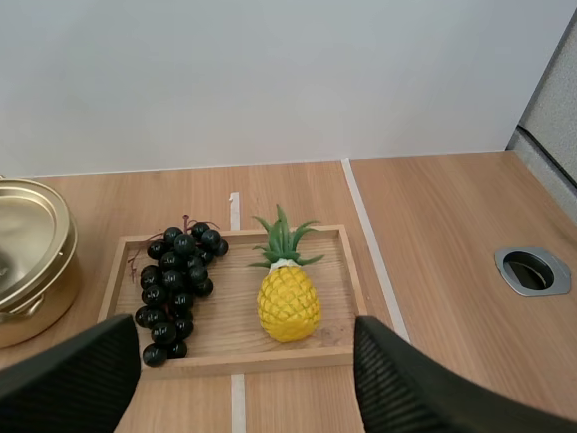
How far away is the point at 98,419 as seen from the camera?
0.090 m

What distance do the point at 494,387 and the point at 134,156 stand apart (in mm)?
508

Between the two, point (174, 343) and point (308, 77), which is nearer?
point (174, 343)

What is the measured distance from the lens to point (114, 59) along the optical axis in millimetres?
444

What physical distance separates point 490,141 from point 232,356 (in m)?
0.494

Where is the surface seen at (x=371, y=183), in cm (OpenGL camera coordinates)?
(11.6, 4.6, -54.6)

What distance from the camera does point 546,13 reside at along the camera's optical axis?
0.460m

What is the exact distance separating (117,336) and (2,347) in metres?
0.359

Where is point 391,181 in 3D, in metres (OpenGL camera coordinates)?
(0.146, 0.049, -0.550)

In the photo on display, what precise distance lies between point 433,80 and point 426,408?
51.3 centimetres

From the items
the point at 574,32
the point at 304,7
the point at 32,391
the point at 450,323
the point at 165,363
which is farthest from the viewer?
the point at 574,32

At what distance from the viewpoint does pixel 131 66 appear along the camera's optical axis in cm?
45.2

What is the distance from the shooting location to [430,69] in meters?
0.494

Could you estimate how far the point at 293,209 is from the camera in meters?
0.509

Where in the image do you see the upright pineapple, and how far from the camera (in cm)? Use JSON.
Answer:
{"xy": [289, 301], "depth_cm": 33.6}

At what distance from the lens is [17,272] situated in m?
0.347

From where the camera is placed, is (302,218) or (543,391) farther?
(302,218)

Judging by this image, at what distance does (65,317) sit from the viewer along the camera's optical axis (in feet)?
1.297
